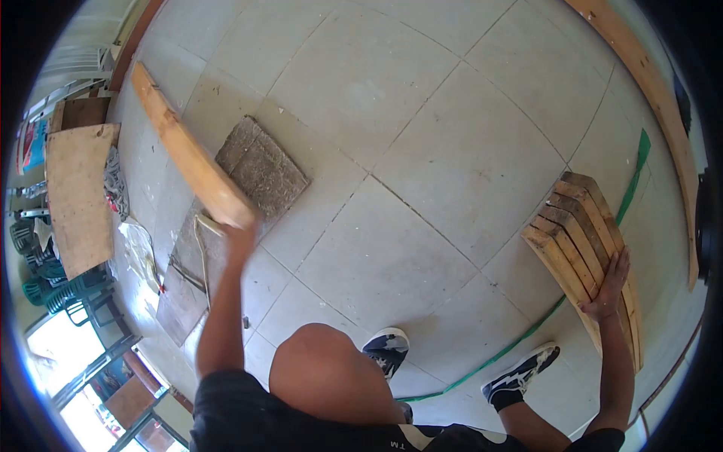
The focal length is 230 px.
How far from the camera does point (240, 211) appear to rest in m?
0.434

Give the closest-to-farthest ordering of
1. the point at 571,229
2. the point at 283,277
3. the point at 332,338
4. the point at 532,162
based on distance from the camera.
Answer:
1. the point at 332,338
2. the point at 571,229
3. the point at 532,162
4. the point at 283,277

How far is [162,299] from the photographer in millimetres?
751

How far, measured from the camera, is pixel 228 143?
1.484ft

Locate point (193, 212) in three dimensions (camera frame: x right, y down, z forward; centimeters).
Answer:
(-48.1, -4.3, 53.5)

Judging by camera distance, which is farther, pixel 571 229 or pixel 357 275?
pixel 357 275

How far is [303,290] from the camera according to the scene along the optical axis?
1.770 feet

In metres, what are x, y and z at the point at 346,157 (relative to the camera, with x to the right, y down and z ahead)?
(-0.028, -0.134, 0.430)

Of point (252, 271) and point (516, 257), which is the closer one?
point (516, 257)

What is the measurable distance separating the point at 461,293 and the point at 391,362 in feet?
0.773

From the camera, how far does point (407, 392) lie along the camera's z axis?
581 millimetres

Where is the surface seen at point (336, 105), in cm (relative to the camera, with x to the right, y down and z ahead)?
(-4.9, -23.7, 40.8)

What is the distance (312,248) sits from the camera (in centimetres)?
49.9

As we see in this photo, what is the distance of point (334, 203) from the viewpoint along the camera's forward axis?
1.510ft

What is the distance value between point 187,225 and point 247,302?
0.302m

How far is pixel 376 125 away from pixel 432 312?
408 mm

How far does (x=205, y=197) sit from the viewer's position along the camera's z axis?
45.5 centimetres

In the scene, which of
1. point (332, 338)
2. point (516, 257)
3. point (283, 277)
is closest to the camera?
point (332, 338)

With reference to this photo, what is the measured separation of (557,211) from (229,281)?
56.9cm

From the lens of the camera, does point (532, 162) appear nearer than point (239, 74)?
Yes

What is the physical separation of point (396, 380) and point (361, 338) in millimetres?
208

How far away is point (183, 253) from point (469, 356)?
91.8 cm

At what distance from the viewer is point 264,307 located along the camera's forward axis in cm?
59.2
